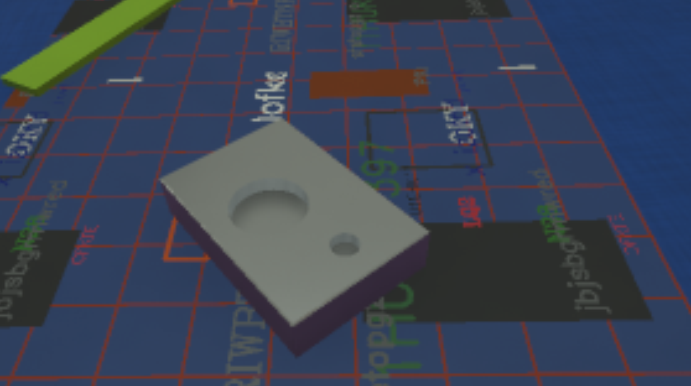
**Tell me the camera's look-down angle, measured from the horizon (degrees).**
44°

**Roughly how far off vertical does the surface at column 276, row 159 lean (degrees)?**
90°

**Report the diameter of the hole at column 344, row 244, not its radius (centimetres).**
0.8 centimetres

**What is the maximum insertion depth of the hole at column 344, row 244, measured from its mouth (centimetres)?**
0.4 centimetres

